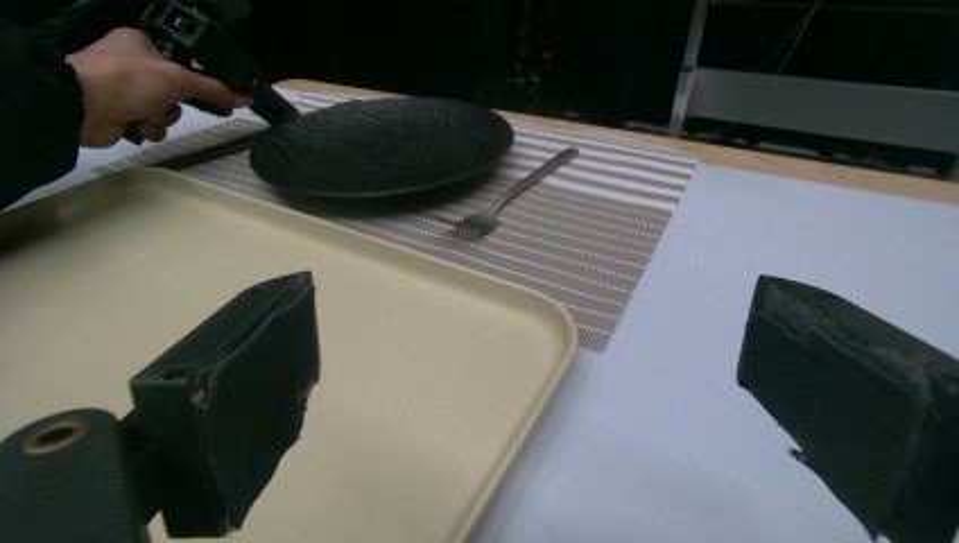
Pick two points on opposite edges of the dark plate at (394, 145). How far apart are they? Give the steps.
True size ~ 20.1 cm
Opposite edges: (251, 161), (512, 134)
Size in pixels = sqrt((512 - 251)**2 + (161 - 134)**2) = 262 px
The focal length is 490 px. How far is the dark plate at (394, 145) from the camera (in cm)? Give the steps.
Depth = focal length * true size / size in pixels = 490 * 20.1 / 262 = 37.6 cm
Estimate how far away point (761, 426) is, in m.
0.193
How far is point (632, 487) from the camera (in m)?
0.175
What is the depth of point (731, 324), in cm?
24.2
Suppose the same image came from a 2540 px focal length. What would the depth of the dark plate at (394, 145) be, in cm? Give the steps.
Depth = focal length * true size / size in pixels = 2540 * 20.1 / 262 = 194.9 cm
